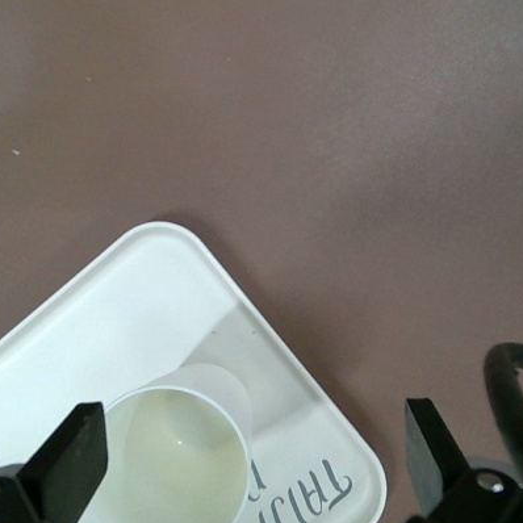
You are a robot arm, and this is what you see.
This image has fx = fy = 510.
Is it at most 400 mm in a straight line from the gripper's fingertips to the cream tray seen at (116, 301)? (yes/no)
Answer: yes
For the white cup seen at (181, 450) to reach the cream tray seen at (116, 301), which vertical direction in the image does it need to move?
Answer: up
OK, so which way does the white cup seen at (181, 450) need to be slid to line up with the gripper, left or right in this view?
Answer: right
